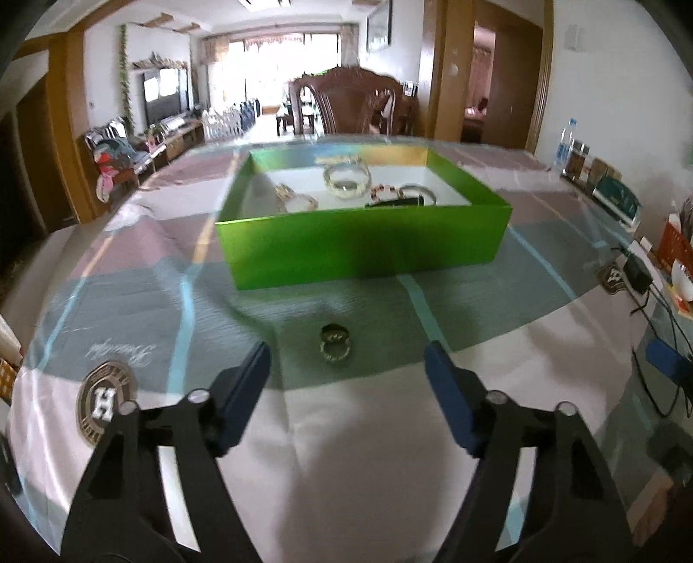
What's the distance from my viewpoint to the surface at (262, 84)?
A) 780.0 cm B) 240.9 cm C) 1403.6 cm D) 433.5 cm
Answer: D) 433.5 cm
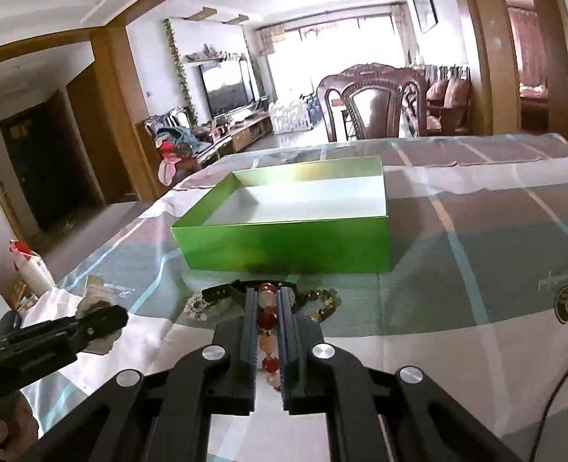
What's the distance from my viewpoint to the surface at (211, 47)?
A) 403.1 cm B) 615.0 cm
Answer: A) 403.1 cm
